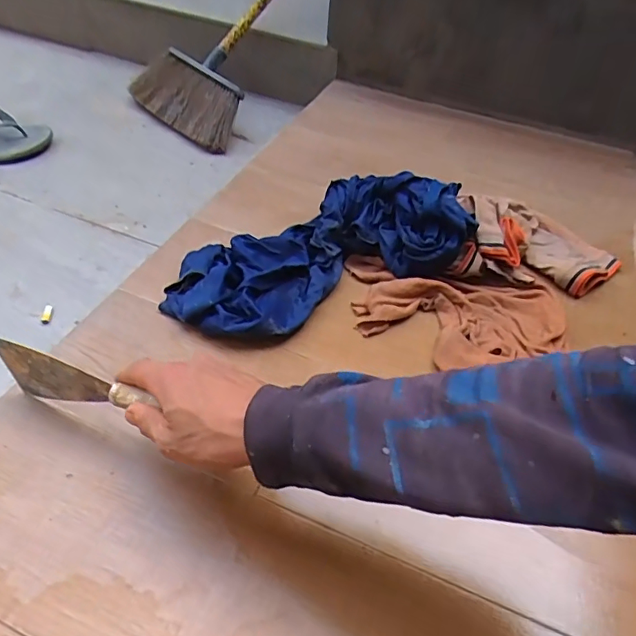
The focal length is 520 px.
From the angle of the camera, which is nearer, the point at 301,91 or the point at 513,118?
the point at 513,118

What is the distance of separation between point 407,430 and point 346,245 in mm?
370

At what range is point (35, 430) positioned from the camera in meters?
0.448

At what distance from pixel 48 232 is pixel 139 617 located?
0.588 m

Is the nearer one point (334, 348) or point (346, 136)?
point (334, 348)

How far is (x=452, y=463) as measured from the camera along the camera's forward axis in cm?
26.1

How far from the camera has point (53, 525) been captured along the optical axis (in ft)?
1.292

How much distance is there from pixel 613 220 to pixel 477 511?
63.7 cm

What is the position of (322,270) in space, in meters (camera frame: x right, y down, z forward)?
(0.005, -0.053, 0.580)

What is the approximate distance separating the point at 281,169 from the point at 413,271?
31.1cm

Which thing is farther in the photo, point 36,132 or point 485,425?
point 36,132

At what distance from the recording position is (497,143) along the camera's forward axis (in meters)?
0.897

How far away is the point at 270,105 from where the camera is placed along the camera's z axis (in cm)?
106.5

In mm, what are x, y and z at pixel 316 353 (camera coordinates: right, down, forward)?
(-1, 36, 529)

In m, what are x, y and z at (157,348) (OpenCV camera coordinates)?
(-0.162, 0.031, 0.522)

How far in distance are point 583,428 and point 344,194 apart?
0.438 metres

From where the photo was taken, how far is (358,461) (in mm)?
279

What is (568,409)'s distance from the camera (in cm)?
24.5

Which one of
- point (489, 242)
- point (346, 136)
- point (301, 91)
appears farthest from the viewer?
point (301, 91)

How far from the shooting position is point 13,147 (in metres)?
0.884

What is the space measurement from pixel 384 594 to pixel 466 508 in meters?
0.166

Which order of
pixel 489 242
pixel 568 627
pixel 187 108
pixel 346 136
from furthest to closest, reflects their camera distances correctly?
pixel 187 108 > pixel 346 136 > pixel 489 242 > pixel 568 627

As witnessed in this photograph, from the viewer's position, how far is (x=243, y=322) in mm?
514
